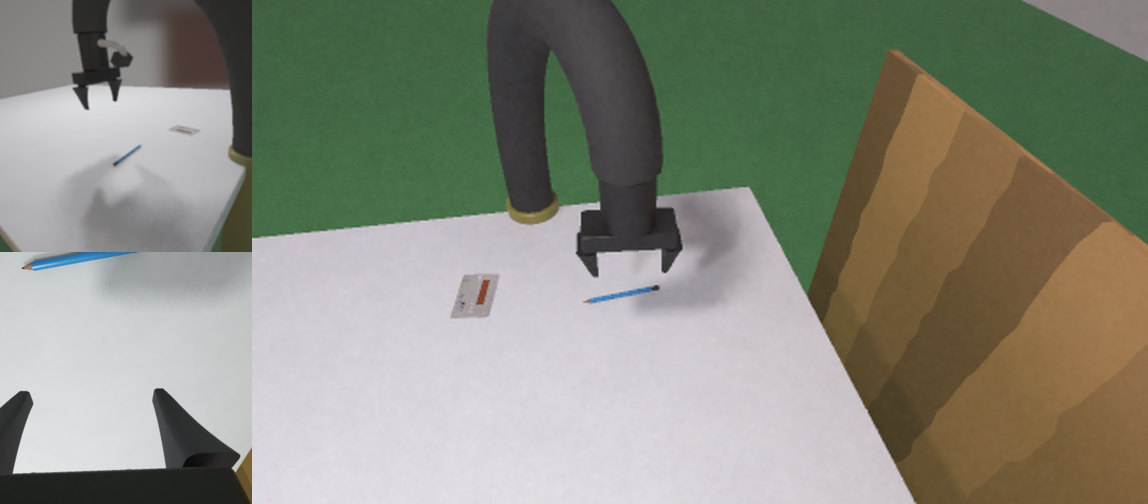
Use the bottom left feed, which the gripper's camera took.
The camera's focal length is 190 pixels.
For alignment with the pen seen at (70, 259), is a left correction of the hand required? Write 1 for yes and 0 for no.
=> 1
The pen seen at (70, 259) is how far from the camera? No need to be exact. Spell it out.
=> Eighteen centimetres.
